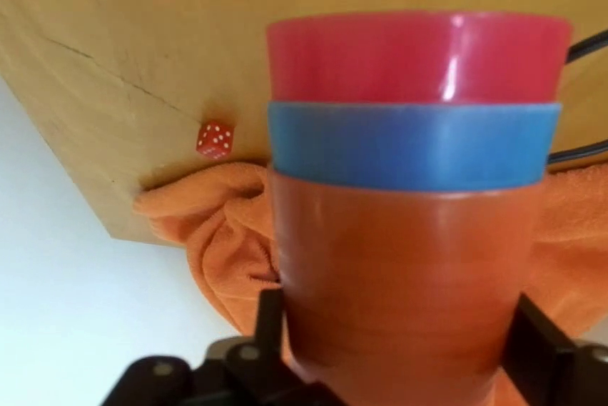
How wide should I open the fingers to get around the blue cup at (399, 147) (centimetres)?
about 1.7 cm

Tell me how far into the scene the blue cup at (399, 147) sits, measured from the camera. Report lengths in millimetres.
about 103 mm

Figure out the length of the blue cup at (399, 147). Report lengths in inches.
about 2.5 in

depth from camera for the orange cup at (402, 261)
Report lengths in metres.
about 0.115 m

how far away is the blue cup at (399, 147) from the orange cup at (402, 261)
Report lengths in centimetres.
about 2.6 cm

